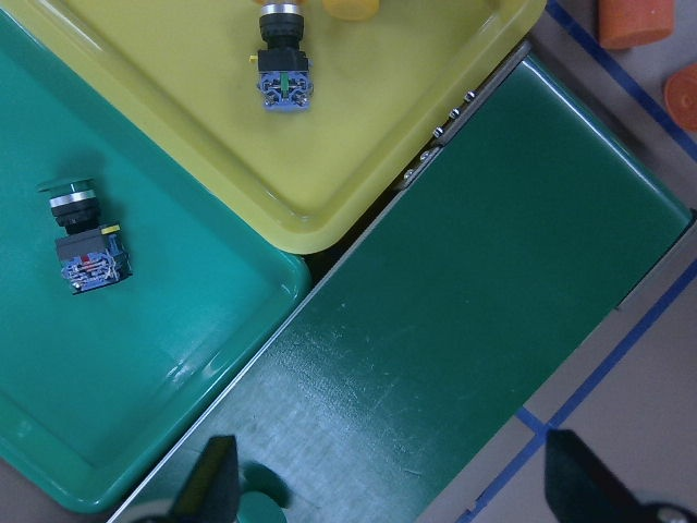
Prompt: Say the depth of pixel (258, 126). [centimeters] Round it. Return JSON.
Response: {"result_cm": 36}

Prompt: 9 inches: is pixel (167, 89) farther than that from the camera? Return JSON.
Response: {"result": true}

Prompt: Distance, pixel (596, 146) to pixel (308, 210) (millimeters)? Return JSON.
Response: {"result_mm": 194}

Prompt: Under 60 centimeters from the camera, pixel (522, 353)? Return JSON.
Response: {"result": true}

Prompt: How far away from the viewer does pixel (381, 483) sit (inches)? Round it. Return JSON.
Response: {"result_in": 13}

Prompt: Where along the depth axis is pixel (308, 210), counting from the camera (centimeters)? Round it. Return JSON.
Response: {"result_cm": 37}

